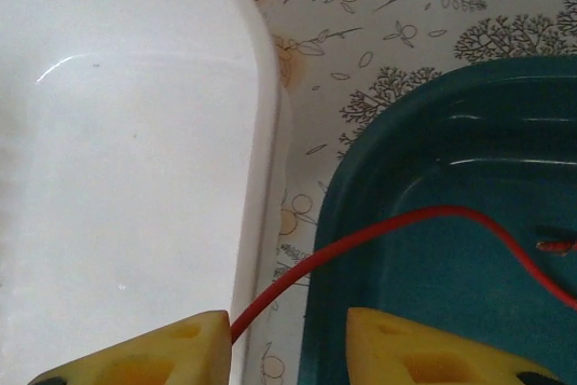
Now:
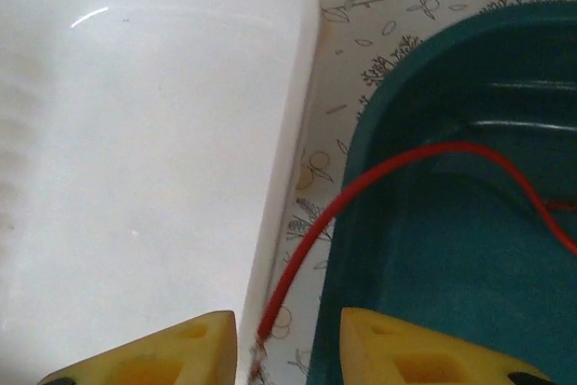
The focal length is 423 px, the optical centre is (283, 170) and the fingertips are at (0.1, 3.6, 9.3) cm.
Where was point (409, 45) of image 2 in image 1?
[388, 77]
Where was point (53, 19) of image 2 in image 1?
[24, 72]
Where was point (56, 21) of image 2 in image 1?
[28, 72]
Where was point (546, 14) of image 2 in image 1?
[533, 70]
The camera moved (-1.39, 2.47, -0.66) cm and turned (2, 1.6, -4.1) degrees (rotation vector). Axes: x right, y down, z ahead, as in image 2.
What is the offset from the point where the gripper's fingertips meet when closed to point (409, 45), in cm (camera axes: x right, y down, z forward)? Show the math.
Same point in image 1: (388, 77)
Lens distortion: small
Without the rotation = (388, 77) rotated by (-2, -1.6, 4.1) degrees = (381, 100)
Disparity in y = 100 - 45 = 55 px
Pixels from centre = 100 - 170 = -70 px
Depth = (focal length · move down - pixels from centre · move ahead) / disparity = (423 · 2.47 - (-70) · (-0.66)) / 55 = (1044.81 - 46.2) / 55 = 998.61 / 55 = 18.2 cm
Right of the camera = (x - centre x) · depth / focal length = (409 - 283) · 18.2 / 423 = 5.4 cm
Down from the camera = (y - centre y) · depth / focal length = (45 - 170) · 18.2 / 423 = -5.4 cm
Offset = (right, down, depth) - fingertips = (5.4, -5.4, 18.2) - (0.1, 3.6, 9.3) = (5.3, -9.0, 8.9) cm
Between the fingers? no
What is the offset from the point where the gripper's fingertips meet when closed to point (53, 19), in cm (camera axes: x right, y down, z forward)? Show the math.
Same point in image 1: (24, 72)
Lens distortion: small
Without the rotation = (24, 72) rotated by (-2, -1.6, 4.1) degrees = (17, 67)
Disparity in y = 67 - 19 = 48 px
Pixels from centre = 67 - 170 = -103 px
Depth = (focal length · move down - pixels from centre · move ahead) / disparity = (423 · 2.47 - (-103) · (-0.66)) / 48 = (1044.81 - 67.98) / 48 = 976.83 / 48 = 20.4 cm
Right of the camera = (x - centre x) · depth / focal length = (53 - 283) · 20.4 / 423 = -11.1 cm
Down from the camera = (y - centre y) · depth / focal length = (19 - 170) · 20.4 / 423 = -7.3 cm
Offset = (right, down, depth) - fingertips = (-11.1, -7.3, 20.4) - (0.1, 3.6, 9.3) = (-11.2, -10.9, 11.1) cm
Between the fingers? no
